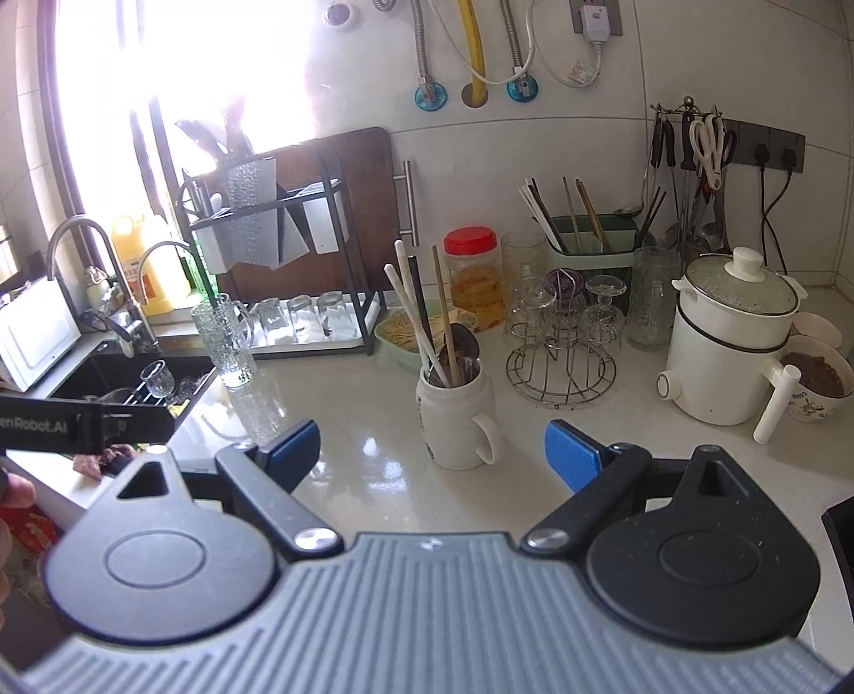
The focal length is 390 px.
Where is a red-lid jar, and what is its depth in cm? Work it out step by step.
Position in the image: (473, 254)
Endpoints: (450, 282), (501, 274)
Apparent size = sqrt((501 - 450)**2 + (282 - 274)**2) = 52 px
Real size ~ 9.0 cm
Depth = focal length * real size / apparent size = 390 * 9.0 / 52 = 67.5 cm
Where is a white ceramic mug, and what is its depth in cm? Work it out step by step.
Position in the image: (460, 432)
Endpoints: (421, 425), (495, 410)
Apparent size = sqrt((495 - 421)**2 + (425 - 410)**2) = 76 px
Real size ~ 8.3 cm
Depth = focal length * real size / apparent size = 390 * 8.3 / 76 = 42.6 cm
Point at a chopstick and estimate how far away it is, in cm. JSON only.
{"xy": [579, 184], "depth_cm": 56.6}
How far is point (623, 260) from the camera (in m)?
0.582
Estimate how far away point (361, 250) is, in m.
0.693
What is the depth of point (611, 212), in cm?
65.7
